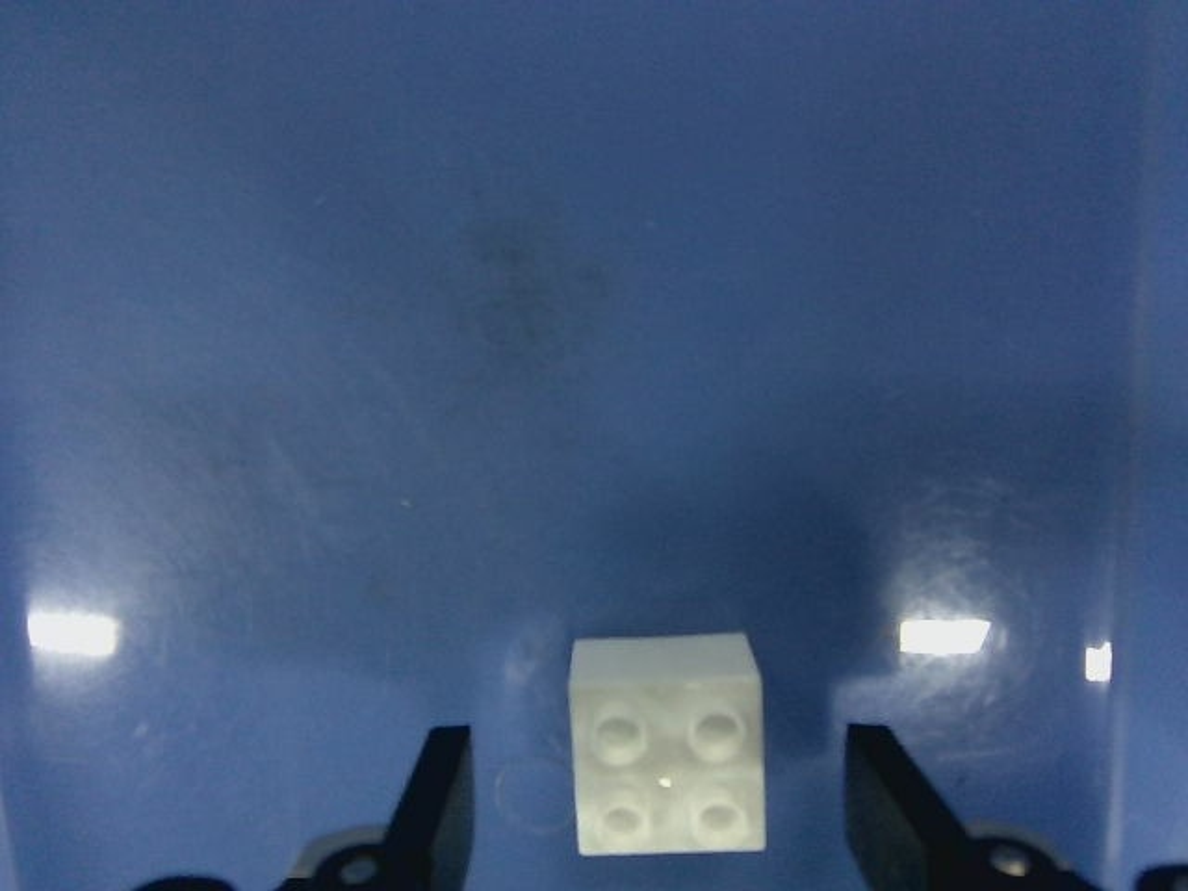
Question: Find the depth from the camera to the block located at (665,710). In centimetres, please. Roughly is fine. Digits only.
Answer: 15

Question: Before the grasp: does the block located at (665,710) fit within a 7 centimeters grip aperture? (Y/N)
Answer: Y

